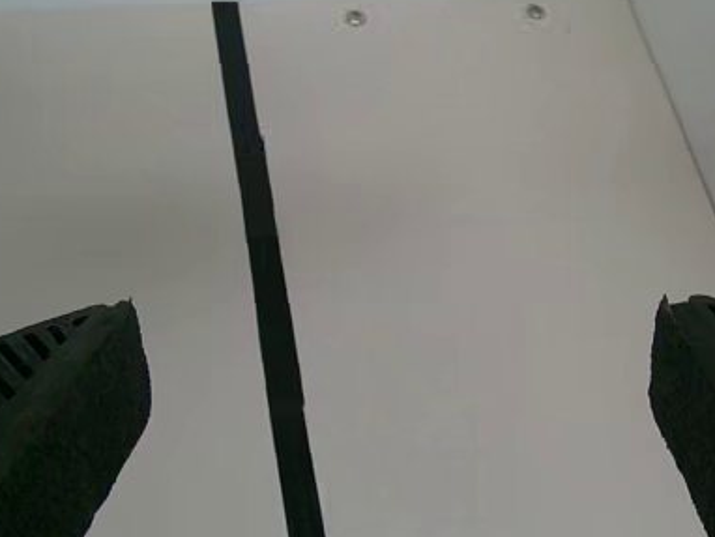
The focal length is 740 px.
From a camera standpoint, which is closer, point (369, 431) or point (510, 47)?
point (369, 431)

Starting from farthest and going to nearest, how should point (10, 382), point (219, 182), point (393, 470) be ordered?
point (219, 182) → point (393, 470) → point (10, 382)

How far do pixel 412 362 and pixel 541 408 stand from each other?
0.266ft

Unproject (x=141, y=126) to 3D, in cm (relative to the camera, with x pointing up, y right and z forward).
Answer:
(8.9, -13.4, 48.0)

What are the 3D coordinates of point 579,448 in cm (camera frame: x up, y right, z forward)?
(-10.5, 12.9, 41.6)

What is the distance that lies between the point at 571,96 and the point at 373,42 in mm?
149

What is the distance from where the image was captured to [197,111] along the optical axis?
0.488 metres

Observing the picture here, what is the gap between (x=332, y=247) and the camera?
456 mm

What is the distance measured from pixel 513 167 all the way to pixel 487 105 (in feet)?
0.170

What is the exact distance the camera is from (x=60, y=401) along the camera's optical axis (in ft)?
0.307

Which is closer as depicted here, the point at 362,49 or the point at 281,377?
the point at 281,377

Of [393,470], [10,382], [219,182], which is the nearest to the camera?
[10,382]

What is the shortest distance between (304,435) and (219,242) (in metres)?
0.126

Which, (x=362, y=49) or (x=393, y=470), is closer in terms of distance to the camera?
(x=393, y=470)

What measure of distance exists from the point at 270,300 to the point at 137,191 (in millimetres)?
106

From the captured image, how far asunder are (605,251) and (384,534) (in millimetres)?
229

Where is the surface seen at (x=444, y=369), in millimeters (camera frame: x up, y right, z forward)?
(-59, 51, 429)

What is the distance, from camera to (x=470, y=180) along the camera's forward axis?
48.6 cm

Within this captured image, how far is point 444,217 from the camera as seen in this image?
47.1 centimetres

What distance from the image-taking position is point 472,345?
1.434 ft

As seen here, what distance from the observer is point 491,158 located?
49.4 centimetres

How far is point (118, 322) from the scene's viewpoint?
112 mm

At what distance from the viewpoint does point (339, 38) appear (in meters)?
0.525
